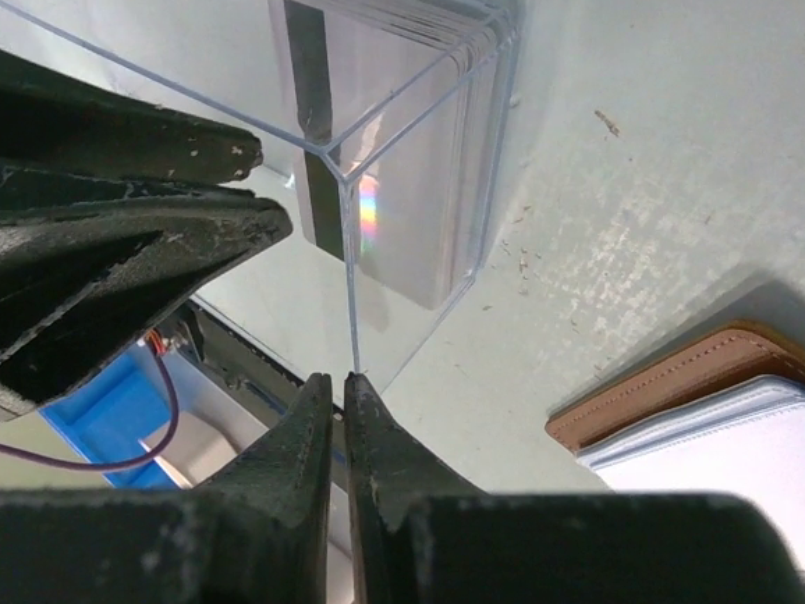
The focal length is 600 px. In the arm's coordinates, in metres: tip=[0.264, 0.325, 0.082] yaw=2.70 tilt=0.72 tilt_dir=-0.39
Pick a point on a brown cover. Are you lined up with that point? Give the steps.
Brown cover: pixel (743, 351)
Spot straight below the gripper: (487, 235)
Gap right in the picture ≈ 0.072 m
Gap up in the picture ≈ 0.012 m (measured in the arm's xy plane; from this camera angle, the point appears below the landing spot)
Picture right, in the arm's axes = (cos(yaw), sin(yaw)) = (cos(2.70), sin(2.70)) = (-0.904, 0.427)
Picture up, in the arm's axes = (-sin(yaw), cos(yaw)) = (-0.427, -0.904)
Move = gap right × picture right + gap up × picture up = 0.072 × (-0.904, 0.427) + 0.012 × (-0.427, -0.904) = (-0.070, 0.020) m
Goal = tip + move = (0.264, 0.325) + (-0.070, 0.020) = (0.194, 0.345) m
Distance to move = √((-0.070)² + 0.020²) = 0.073 m
Lined up (within 0.02 m)? 0.073 ≥ 0.02, so no
